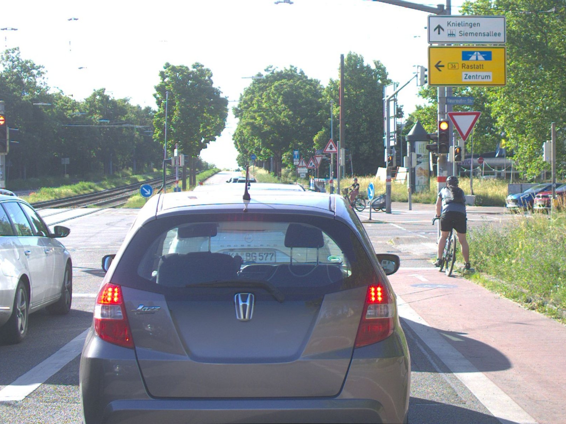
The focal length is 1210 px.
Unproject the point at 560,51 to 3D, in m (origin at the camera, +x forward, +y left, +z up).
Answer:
(73.99, -16.97, 9.77)

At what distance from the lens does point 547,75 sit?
74441 millimetres

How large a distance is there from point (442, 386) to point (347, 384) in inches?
152

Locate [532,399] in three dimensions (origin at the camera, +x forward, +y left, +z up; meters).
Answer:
(8.95, -1.85, -1.38)

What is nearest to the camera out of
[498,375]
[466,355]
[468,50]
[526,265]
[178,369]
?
[178,369]

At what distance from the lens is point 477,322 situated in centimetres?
1394

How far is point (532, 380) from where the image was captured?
9.88m

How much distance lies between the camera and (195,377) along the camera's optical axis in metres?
5.74

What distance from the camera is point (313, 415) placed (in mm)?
5687

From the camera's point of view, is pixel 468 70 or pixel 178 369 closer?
pixel 178 369

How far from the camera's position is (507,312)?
49.7ft

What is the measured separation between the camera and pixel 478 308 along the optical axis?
15.6m

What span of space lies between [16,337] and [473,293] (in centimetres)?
797

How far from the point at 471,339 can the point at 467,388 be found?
3.11 metres

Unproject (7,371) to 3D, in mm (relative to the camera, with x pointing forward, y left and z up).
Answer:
(10244, 2322, -1340)

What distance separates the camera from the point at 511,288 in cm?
1747

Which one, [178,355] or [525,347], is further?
[525,347]

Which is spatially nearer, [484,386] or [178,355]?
[178,355]

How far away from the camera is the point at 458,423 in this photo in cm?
806

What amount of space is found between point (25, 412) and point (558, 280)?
7358mm

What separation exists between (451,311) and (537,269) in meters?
2.23

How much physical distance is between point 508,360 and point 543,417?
276 cm

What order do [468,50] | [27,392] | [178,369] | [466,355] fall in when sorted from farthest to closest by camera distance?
1. [468,50]
2. [466,355]
3. [27,392]
4. [178,369]
